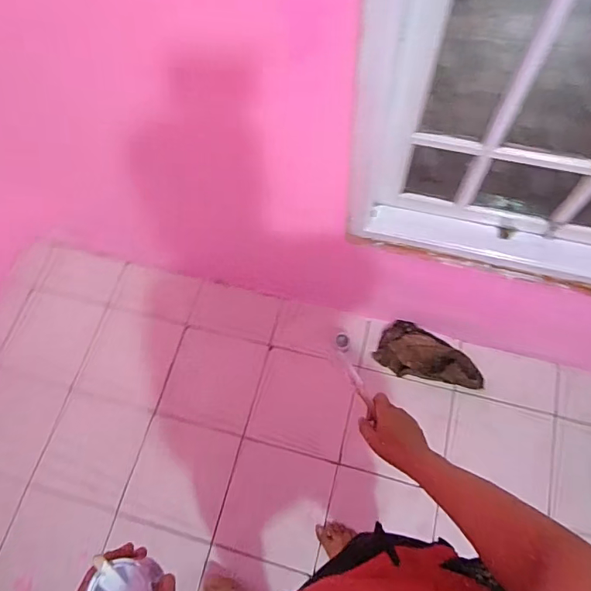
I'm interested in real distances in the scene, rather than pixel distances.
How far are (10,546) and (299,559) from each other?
0.91 metres

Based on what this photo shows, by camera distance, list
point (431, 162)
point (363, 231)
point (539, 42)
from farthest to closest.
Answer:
point (431, 162) → point (363, 231) → point (539, 42)

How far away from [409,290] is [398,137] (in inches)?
30.92

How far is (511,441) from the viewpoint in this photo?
1420 mm

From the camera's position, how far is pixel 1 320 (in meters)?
1.70

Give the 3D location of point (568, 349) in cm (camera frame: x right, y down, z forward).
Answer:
(85.1, 16.9, 144.3)

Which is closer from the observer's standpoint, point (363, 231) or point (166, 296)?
point (363, 231)

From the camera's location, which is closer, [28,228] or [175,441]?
[175,441]

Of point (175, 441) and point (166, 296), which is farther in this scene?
point (166, 296)

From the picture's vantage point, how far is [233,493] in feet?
4.68

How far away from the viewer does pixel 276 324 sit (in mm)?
1678

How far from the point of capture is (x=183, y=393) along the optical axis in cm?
158.1

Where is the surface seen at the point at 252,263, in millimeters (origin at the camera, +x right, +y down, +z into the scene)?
(-160, -117, 1708)

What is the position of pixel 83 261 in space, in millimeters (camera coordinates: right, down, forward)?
(-805, -129, 1761)

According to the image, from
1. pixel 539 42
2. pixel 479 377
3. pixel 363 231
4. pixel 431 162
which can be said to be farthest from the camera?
pixel 479 377

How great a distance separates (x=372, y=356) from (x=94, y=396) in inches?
37.89

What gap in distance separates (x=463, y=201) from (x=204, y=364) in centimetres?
101.4

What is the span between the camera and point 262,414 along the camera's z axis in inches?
58.90

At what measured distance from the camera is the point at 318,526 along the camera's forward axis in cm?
136.4

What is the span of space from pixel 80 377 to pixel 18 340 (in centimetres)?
27.4

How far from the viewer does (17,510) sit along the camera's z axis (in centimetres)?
149.1

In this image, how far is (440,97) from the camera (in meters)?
1.53

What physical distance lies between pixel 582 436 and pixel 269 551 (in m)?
0.99
